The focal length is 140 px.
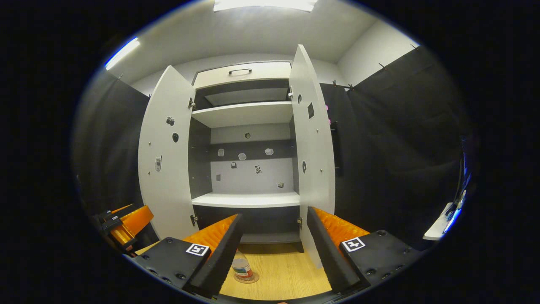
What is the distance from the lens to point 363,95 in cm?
95.7

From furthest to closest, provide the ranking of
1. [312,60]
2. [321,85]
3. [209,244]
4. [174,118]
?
[312,60] → [321,85] → [174,118] → [209,244]

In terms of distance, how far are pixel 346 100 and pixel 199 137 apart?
1.33m

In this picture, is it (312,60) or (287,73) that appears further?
(312,60)

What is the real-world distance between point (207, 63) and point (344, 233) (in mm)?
2858

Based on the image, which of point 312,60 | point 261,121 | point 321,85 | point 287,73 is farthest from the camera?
point 312,60

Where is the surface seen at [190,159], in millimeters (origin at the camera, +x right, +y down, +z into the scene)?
(-376, 22, 556)

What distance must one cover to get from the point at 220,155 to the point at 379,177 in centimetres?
125.2

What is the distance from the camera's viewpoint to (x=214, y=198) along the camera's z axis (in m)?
0.62

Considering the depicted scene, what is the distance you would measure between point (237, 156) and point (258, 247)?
62.7 cm

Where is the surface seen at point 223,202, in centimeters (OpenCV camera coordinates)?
(-20.8, 23.9, 53.9)

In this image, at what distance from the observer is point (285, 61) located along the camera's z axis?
585mm

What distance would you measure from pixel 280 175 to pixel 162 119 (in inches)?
27.58

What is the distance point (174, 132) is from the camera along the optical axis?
41.9 centimetres

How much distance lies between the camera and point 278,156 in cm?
82.3

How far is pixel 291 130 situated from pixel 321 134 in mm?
503

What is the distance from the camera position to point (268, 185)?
2.640 feet

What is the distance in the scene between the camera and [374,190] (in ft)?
2.86

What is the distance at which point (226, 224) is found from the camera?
0.12m

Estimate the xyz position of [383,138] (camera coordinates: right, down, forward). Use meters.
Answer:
(0.938, -0.156, 0.817)

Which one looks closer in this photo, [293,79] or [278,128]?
[293,79]

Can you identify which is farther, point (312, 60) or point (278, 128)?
point (312, 60)

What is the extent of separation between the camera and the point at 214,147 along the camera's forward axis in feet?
2.68
